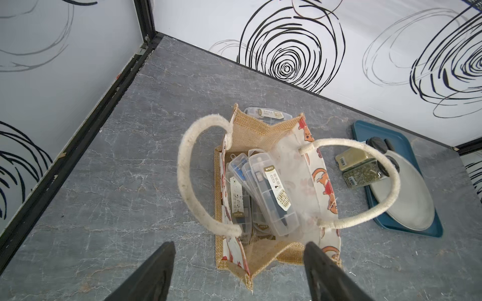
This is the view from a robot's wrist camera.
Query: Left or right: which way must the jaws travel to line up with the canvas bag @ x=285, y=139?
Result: That's right.
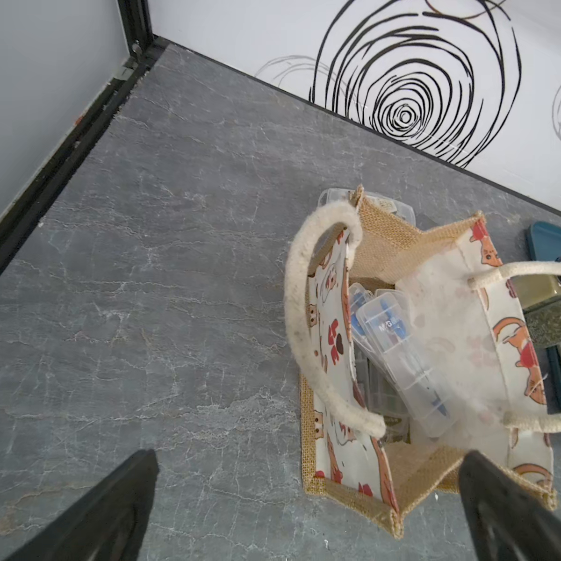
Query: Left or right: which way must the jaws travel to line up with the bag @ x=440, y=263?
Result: That's right.
